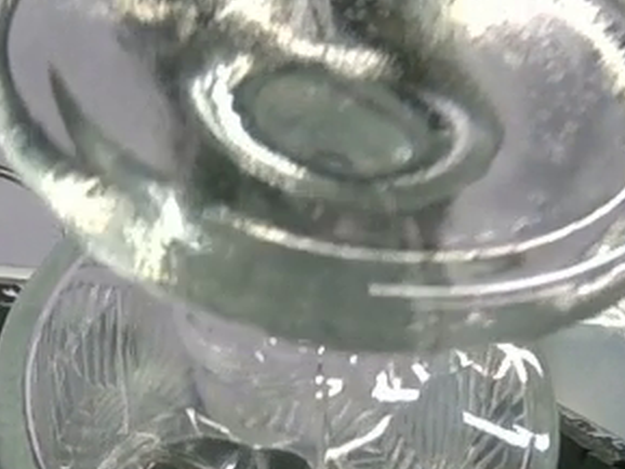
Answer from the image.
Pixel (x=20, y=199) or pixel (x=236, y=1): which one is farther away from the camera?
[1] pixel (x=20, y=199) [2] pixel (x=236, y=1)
1
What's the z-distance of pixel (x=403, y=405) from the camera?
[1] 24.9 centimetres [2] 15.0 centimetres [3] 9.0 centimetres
3
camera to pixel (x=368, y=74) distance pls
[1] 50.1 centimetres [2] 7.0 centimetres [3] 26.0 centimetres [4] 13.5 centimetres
2
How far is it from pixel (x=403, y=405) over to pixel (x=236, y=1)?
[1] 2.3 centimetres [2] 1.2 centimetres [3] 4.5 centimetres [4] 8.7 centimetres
3
